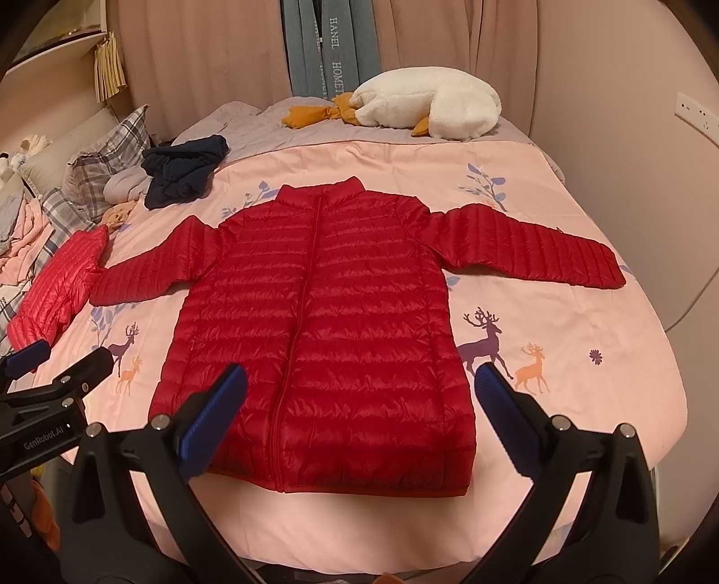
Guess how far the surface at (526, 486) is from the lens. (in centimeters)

Depth: 19.7 cm.

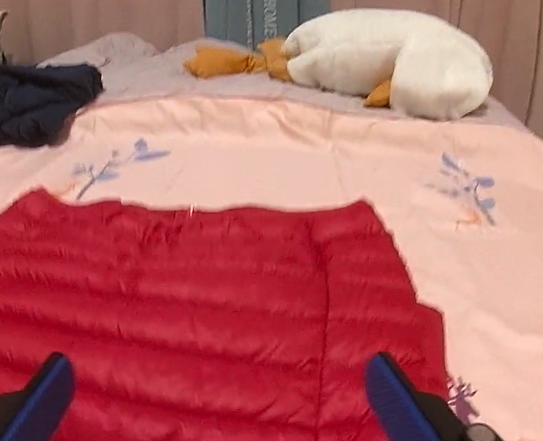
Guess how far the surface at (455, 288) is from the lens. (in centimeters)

Depth: 36.9 cm.

